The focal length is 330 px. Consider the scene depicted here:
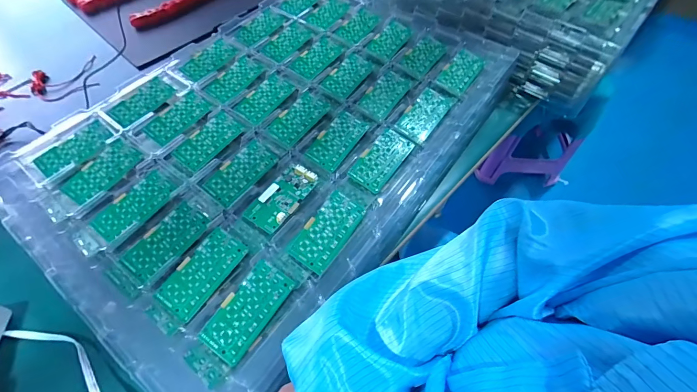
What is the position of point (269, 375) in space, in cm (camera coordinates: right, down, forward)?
(-7.4, 17.0, 30.8)

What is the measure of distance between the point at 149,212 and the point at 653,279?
456 mm

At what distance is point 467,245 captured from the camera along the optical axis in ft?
0.919

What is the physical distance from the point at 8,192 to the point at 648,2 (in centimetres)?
100.0

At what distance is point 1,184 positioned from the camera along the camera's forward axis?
0.418 meters

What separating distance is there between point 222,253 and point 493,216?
10.98 inches

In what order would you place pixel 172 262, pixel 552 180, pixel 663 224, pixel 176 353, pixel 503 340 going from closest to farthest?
pixel 663 224, pixel 503 340, pixel 176 353, pixel 172 262, pixel 552 180

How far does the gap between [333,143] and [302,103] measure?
8.9 centimetres

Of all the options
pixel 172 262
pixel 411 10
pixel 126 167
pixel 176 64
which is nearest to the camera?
pixel 172 262

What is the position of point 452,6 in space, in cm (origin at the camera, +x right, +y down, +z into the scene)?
(19.7, -35.6, 61.2)

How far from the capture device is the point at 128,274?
1.153ft

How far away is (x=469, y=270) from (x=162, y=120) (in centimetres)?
45.3

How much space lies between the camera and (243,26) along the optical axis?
594 millimetres

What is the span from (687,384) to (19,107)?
3.070 feet

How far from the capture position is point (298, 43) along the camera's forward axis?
1.869 feet

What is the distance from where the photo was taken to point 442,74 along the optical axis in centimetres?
52.1

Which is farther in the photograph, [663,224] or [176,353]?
[176,353]

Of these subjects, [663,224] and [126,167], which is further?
[126,167]

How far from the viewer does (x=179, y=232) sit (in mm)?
372

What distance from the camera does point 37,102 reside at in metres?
0.626

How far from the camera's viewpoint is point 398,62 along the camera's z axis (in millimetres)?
539

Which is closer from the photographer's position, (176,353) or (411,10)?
(176,353)

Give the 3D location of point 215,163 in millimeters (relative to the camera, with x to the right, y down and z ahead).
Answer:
(-174, -43, 426)
